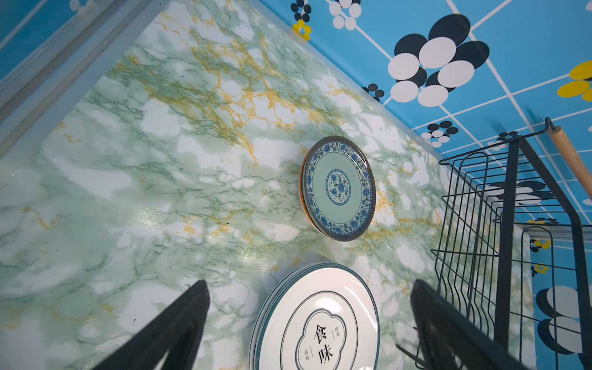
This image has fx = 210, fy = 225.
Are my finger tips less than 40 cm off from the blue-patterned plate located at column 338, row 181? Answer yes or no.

yes

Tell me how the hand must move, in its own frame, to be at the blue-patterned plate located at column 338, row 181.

right: 5.3 cm, down: 7.3 cm, forward: 23.1 cm

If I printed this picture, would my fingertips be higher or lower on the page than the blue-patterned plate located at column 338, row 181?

lower

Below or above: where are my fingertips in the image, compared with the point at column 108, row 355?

above

